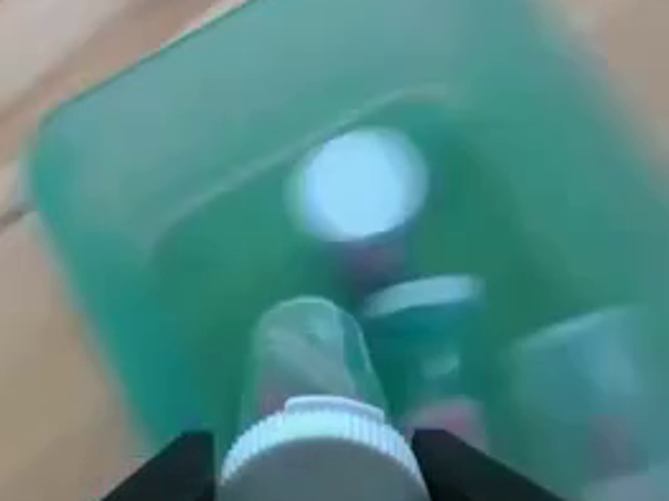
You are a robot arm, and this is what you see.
**If I'm looking through this camera, how far away is the spot at (466, 453)? Tell me briefly.**
3.8 in.

**How long would a straight line from the spot at (128, 275) to the spot at (466, 453) be? Tell me briefly.**
Somewhere around 7.5 in.

**Work out how much farther the spot at (179, 250) lies from the camera than the spot at (377, 459) does. Tell me briefly.**
Around 7.1 in deeper.

**Please report the distance between the lens and the spot at (151, 405). Answer in a sentence.**
The depth is 10.0 in.

**distance camera the spot at (148, 13)
Tell me briefly.**
Close to 11.8 in.

**I'd like the distance from the camera to the spot at (128, 275). Tell me briefly.**
10.6 in.

**Is the camera more than 20 in away from the spot at (281, 41)? Reply YES or NO.**
NO.

